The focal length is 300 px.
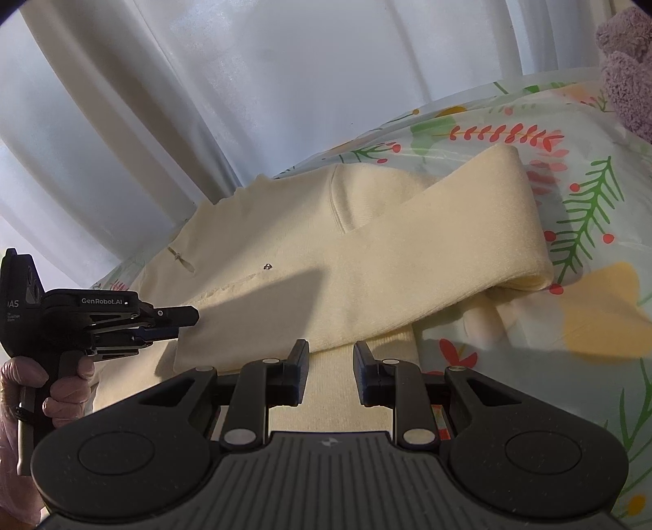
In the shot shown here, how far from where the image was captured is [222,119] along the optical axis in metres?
0.387

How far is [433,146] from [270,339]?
24.8 centimetres

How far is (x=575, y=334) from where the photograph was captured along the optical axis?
125 mm

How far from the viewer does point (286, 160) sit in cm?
46.1

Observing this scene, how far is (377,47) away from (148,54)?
32.8 cm

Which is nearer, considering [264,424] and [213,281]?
[264,424]

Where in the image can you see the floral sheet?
(591, 228)

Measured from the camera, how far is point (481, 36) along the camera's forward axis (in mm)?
291

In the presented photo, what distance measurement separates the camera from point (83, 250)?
50.7 cm

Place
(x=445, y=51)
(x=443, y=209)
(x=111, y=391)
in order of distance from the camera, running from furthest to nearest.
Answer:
1. (x=445, y=51)
2. (x=111, y=391)
3. (x=443, y=209)

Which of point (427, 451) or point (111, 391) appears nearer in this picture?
point (427, 451)

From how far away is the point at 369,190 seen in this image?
0.274 meters

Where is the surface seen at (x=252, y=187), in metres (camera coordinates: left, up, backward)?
(0.106, 0.121, -0.393)

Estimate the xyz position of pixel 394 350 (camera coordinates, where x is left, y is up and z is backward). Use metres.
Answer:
(-0.038, -0.043, -0.172)

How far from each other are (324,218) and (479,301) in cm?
16.7

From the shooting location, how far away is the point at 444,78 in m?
0.358

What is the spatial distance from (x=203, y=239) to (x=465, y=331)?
33.6cm

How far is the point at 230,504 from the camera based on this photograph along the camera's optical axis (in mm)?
37

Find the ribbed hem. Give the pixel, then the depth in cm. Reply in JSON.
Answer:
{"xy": [330, 391], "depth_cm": 17.3}
